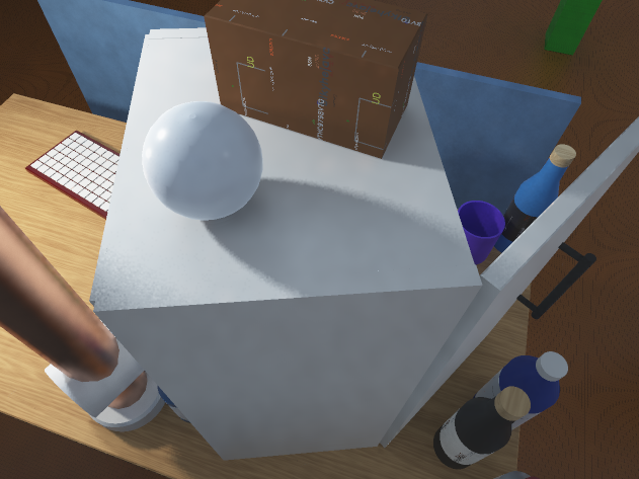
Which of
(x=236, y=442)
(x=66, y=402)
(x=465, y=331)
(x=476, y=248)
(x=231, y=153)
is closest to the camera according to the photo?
(x=231, y=153)

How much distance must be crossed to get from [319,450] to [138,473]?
0.98 m

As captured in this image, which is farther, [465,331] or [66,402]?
[66,402]

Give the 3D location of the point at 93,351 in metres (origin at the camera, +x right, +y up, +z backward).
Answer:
(-0.245, -0.122, -0.504)

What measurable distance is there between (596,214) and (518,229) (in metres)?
1.44

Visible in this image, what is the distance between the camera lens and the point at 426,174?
1.015ft

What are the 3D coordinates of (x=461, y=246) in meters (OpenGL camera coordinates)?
(0.085, -0.004, -0.278)

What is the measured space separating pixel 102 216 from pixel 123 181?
0.62 m

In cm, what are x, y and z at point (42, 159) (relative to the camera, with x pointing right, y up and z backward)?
(-55.0, 15.9, -92.1)

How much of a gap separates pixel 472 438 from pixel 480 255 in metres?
0.35

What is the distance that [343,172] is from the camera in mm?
309

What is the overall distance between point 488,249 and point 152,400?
58.0 cm

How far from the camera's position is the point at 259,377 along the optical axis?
0.36m

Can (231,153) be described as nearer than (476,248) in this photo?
Yes

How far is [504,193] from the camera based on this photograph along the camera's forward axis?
3.546ft

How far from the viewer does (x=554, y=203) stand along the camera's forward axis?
0.30 m

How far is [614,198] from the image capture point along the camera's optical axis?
200.1 centimetres

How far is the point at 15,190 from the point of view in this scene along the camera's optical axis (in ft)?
2.94

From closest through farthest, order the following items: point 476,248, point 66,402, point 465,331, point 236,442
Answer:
point 465,331, point 236,442, point 66,402, point 476,248

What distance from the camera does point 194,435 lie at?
65.6cm

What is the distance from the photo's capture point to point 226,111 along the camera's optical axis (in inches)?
9.82

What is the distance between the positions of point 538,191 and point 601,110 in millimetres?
2018
